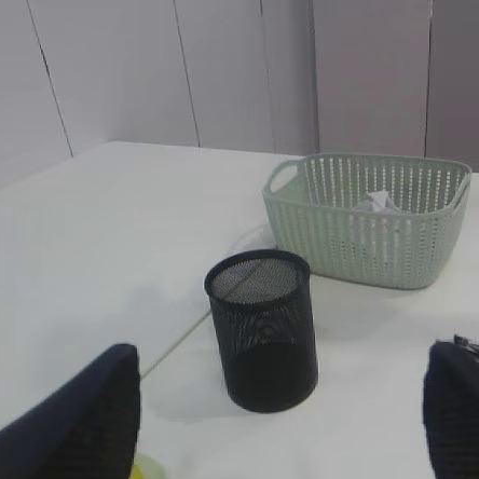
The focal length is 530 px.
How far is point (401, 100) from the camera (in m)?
1.809
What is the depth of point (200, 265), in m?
0.649
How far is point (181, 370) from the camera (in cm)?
48.2
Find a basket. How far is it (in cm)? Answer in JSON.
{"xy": [399, 248], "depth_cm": 52.6}
